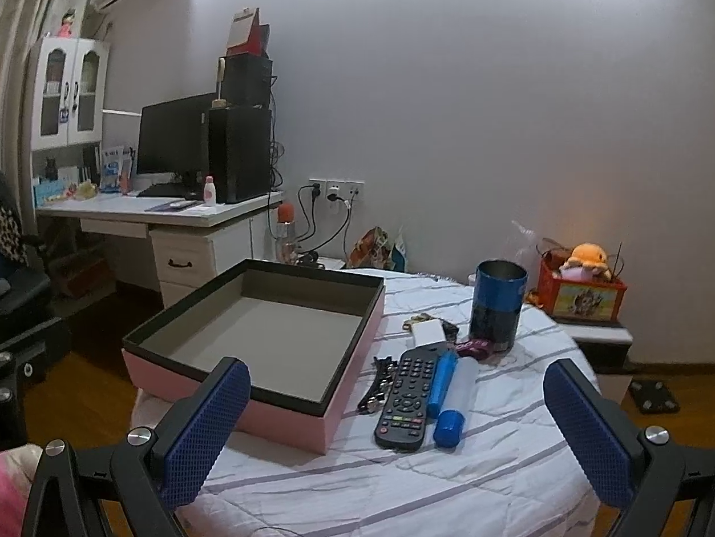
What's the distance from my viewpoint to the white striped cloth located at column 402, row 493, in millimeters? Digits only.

226

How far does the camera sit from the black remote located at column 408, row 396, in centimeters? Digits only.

33.3

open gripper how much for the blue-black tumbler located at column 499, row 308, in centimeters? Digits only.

6.2

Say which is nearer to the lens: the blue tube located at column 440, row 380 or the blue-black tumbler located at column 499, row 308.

blue tube

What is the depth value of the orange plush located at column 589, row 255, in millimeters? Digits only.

1185

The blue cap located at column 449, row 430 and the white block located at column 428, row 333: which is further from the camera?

white block

